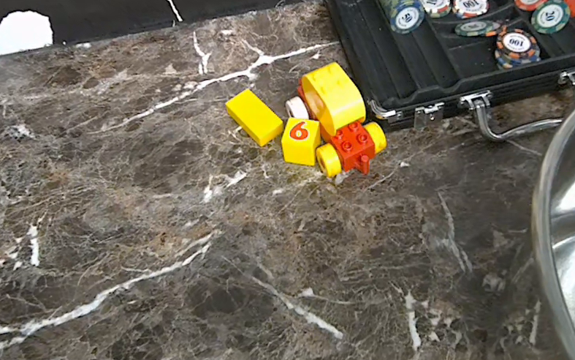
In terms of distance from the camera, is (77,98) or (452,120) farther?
(77,98)

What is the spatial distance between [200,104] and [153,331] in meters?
0.22

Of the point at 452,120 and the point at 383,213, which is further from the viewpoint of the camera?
the point at 452,120

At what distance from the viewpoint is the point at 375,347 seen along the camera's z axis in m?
0.36

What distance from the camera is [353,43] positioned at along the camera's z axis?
50.6cm

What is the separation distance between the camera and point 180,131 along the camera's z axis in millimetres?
503

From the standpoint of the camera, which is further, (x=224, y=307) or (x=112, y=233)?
(x=112, y=233)

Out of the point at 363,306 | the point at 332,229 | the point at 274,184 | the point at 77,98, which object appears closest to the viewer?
the point at 363,306

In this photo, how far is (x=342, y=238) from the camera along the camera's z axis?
0.42 meters

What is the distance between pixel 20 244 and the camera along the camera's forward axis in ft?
1.49

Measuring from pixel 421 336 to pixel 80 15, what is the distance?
51.3 centimetres

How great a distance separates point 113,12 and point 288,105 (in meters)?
0.28

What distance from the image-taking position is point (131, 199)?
0.46 m

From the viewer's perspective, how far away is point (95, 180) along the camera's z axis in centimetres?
48.2

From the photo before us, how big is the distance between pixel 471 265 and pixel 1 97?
0.51m

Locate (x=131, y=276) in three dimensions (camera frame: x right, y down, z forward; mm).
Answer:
(-123, 70, 423)

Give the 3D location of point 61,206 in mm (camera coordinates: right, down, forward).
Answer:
(-199, 19, 470)

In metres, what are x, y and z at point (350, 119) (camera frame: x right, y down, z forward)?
(0.055, -0.050, 0.416)

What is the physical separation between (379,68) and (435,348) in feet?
0.87

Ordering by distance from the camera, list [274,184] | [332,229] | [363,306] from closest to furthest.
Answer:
[363,306], [332,229], [274,184]

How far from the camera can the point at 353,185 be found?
1.454 feet

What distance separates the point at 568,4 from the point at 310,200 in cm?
36.7

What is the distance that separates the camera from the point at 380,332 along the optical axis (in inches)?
14.60
